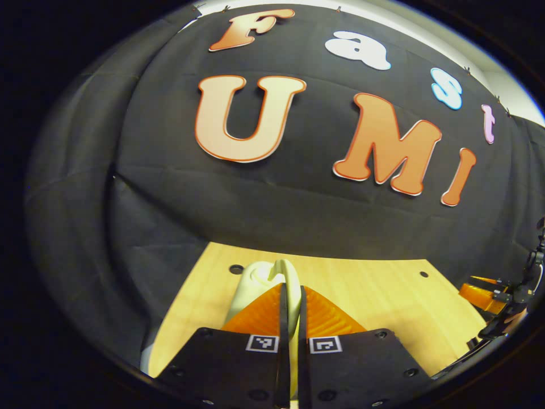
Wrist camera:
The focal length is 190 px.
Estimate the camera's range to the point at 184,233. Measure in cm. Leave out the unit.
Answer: 70.0
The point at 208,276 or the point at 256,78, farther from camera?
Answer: point at 208,276
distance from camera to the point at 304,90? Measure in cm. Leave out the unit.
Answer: 42.2
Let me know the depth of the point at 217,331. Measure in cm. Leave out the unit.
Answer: 6.5
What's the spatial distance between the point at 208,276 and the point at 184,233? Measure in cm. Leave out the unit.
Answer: 25.6
